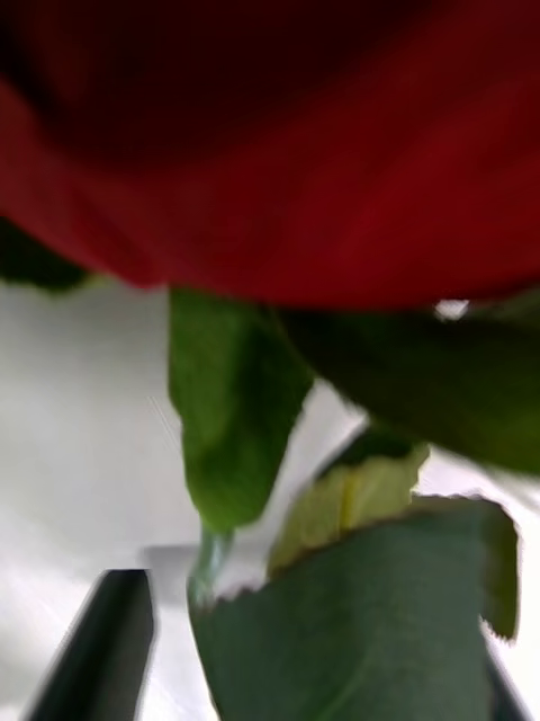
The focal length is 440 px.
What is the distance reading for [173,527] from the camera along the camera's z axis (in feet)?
0.339

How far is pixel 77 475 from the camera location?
0.097 metres

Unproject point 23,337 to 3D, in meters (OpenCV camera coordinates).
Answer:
(-0.046, -0.005, 0.083)

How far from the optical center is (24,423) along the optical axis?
0.299 ft

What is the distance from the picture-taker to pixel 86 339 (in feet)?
0.272

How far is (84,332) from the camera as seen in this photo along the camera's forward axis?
0.083 m

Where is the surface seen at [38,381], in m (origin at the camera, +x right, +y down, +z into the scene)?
(-0.044, 0.004, 0.087)

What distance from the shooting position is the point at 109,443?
0.093 meters

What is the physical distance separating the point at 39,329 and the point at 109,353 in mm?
13

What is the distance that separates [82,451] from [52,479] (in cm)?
1.1

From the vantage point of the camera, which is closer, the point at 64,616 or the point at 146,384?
the point at 146,384

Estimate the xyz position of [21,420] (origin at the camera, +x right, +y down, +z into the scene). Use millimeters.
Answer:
(-50, 12, 91)

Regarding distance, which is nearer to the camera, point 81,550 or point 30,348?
point 30,348

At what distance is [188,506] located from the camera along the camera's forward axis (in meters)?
0.100

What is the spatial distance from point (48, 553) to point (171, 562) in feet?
0.098

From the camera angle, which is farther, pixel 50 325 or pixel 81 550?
pixel 81 550

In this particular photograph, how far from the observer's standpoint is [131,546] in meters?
0.106

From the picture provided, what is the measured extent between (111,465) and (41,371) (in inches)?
0.98

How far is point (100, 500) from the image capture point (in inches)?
3.91

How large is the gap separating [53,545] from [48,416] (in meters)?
0.037
